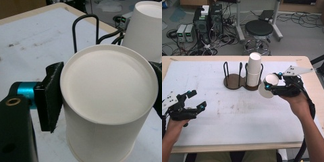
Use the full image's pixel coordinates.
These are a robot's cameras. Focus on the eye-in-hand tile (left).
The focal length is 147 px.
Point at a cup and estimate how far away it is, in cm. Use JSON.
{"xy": [107, 101], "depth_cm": 8.2}
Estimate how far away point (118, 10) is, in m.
2.258
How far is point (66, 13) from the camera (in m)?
0.605
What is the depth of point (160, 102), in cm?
9.1
